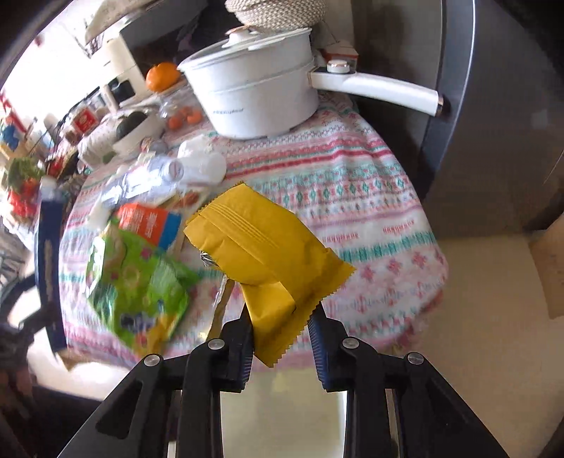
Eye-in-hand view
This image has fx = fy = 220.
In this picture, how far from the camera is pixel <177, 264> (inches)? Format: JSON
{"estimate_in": 9.0}

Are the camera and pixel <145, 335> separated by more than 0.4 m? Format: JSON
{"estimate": false}

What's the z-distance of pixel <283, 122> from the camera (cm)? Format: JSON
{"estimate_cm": 31.6}

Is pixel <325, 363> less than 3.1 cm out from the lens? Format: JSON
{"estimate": false}

